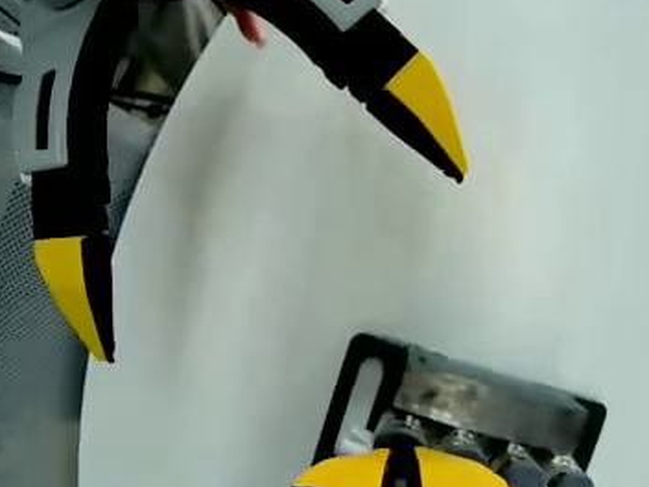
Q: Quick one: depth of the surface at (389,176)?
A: 8.1 in
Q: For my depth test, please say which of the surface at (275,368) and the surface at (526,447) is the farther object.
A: the surface at (275,368)
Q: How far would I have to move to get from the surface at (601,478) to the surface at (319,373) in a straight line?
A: 6.6 in
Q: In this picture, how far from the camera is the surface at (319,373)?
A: 7.6 in
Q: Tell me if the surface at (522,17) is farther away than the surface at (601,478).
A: yes
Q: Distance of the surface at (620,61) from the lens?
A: 7.4 in
